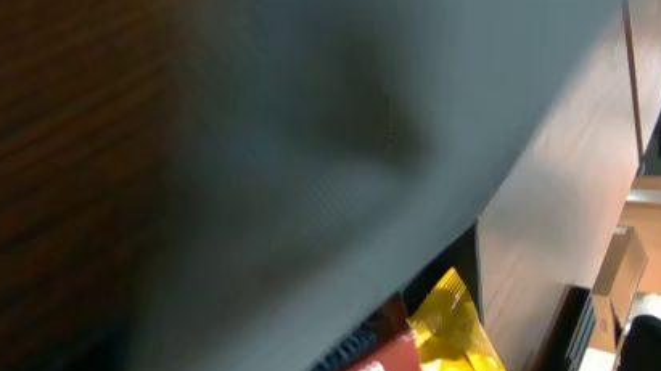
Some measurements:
> Left or right of the gripper: the yellow packet at pixel (462, 366)?
right
> Going 13 cm along the direction the fingers point: short of the yellow packet at pixel (462, 366) still? Reply YES or NO.
NO
